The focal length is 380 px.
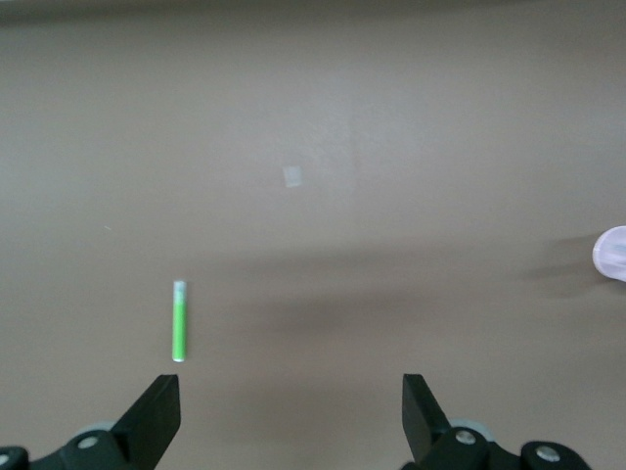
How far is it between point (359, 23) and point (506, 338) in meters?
0.520

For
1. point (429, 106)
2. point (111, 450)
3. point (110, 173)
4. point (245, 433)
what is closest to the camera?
point (111, 450)

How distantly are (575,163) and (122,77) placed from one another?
680 millimetres

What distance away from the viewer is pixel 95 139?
578 mm

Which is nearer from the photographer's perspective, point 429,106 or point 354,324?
point 429,106

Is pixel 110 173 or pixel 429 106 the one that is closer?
pixel 429 106

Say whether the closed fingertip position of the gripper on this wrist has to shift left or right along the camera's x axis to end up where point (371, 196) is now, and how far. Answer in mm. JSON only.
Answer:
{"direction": "right", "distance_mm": 93}

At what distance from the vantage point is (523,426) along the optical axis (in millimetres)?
605

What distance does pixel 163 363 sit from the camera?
621mm

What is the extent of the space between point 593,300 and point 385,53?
484 mm

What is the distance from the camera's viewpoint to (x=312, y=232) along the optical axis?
581 mm

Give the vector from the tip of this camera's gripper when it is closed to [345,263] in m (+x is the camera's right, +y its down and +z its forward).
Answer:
(0.056, -0.024, 0.420)

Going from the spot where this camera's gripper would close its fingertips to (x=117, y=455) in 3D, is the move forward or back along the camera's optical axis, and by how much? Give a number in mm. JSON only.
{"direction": "back", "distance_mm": 66}

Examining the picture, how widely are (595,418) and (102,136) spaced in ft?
2.917

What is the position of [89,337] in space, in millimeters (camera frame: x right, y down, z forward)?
(-374, 162, 621)

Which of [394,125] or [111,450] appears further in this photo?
[394,125]

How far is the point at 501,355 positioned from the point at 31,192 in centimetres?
78.4

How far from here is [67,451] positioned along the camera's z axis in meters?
0.100

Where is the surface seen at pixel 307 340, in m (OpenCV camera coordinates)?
(-0.013, 0.161, 0.604)

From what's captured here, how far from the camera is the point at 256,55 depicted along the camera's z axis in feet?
1.802

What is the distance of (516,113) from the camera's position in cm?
54.2

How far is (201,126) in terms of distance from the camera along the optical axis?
0.567m

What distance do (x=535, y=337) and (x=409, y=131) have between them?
373 mm

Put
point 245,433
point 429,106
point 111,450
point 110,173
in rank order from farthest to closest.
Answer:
point 245,433, point 110,173, point 429,106, point 111,450

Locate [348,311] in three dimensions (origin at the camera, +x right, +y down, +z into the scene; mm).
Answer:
(51, 114, 595)

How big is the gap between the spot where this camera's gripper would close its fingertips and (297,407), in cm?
50.4

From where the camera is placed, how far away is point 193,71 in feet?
1.828
